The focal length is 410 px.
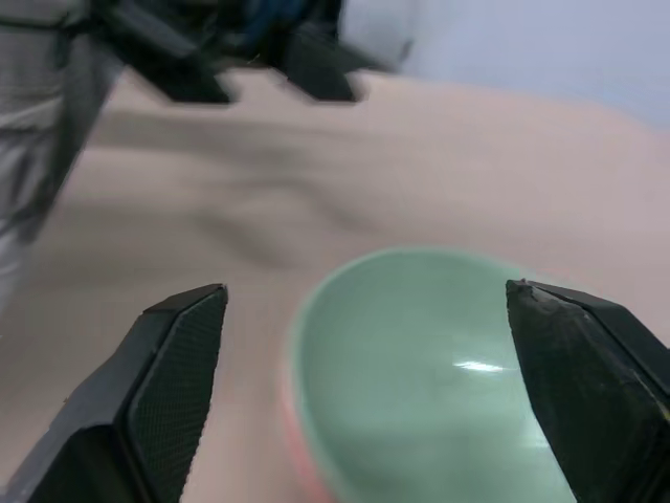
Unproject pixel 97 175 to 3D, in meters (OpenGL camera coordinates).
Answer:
(-0.171, 0.056, -0.303)

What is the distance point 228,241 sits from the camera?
0.891ft

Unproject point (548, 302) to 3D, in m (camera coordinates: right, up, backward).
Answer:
(0.044, -0.010, -0.083)

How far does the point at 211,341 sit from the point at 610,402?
0.246ft

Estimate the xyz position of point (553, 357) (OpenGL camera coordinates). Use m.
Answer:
(0.044, -0.021, -0.080)

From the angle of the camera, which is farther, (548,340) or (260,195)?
(260,195)

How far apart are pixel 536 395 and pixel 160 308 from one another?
0.079 m

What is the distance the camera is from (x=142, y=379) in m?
0.062

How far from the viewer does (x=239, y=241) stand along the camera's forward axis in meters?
0.273

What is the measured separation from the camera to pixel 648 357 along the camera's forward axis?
0.208 ft

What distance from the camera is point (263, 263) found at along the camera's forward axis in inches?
10.22

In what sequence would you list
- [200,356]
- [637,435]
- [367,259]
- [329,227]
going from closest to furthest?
[637,435] → [200,356] → [367,259] → [329,227]

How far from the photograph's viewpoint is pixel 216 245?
0.875 feet

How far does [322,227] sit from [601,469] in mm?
245

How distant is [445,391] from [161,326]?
0.540 feet

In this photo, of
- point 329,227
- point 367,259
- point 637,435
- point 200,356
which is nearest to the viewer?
point 637,435

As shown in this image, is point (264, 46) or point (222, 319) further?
point (264, 46)

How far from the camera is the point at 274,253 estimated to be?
270 millimetres

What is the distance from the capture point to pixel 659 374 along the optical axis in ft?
0.198

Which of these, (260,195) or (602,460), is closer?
(602,460)

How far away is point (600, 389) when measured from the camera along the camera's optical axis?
6.7 centimetres

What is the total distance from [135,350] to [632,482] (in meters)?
0.079

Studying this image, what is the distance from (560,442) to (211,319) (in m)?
0.074
